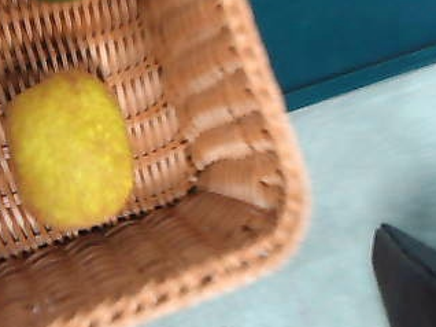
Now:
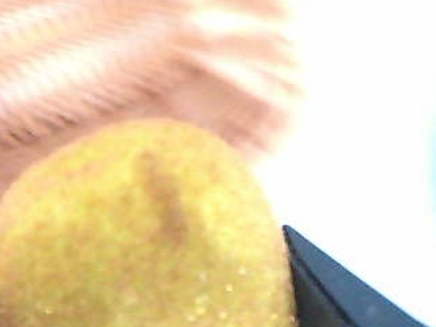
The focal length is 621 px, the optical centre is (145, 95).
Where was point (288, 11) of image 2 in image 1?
[277, 138]
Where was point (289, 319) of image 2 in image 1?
moved
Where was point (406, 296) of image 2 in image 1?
out of view
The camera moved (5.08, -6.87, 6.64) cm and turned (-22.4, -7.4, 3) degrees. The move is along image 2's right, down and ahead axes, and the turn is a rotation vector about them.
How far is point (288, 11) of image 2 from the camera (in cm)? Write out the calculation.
In image 1: (277, 138)
Lens distortion: small
Without the rotation = (277, 138) rotated by (22.4, 7.4, -3) degrees = (370, -126)
Shift in y = -126 - 11 = -137 px
Pixels from centre = -126 - 95 = -221 px
Depth = (focal length * move down - pixels from centre * move ahead) / shift = (621 * (-6.87) - (-221) * 6.64) / (-137) = (-4266.27 - (-1467.44)) / (-137) = -2798.83 / (-137) = 20.4 cm
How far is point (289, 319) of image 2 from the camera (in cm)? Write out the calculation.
In image 1: it moved, so can't triangulate
Depth ≈ 9.7 cm
